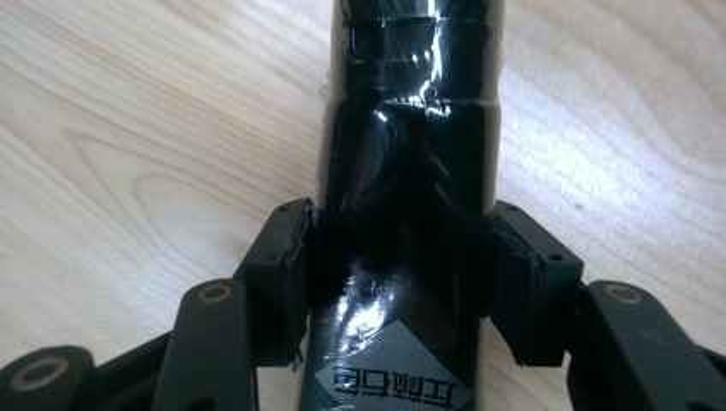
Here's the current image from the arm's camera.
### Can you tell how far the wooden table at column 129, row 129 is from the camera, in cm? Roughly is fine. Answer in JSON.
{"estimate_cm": 13}

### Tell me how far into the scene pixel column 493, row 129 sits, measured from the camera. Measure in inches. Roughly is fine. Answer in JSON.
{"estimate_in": 3}

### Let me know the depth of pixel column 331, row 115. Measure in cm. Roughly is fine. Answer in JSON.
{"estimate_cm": 8}

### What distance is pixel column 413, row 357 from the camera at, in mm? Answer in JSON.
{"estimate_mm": 75}

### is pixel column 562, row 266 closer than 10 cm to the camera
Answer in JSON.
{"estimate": true}

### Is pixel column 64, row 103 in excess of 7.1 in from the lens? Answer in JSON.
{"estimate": false}

